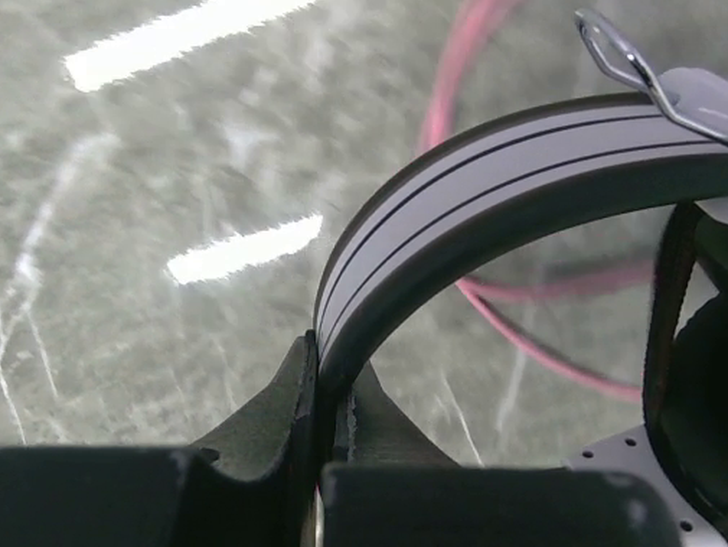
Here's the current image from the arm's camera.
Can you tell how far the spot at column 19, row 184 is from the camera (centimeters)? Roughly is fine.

approximately 27 cm

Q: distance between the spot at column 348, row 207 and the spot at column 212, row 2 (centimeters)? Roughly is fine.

approximately 10 cm

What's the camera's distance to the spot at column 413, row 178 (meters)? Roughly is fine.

approximately 0.11 m

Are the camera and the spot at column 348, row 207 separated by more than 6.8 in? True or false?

true

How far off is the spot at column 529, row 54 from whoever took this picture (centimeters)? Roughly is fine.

approximately 23 cm

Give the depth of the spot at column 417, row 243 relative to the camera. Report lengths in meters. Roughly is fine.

approximately 0.10 m

